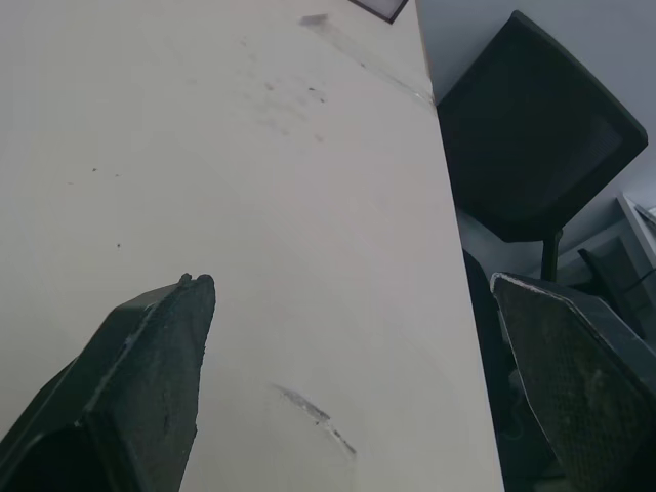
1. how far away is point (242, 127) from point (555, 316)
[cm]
around 21.7 centimeters
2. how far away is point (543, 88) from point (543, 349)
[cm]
around 86.8 centimeters
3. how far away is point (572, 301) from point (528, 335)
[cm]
around 1.7 centimeters
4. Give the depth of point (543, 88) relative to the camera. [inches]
around 31.0 inches
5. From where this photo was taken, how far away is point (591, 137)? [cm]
around 80.9 centimeters
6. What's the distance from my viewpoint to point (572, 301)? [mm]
around 72 millimeters
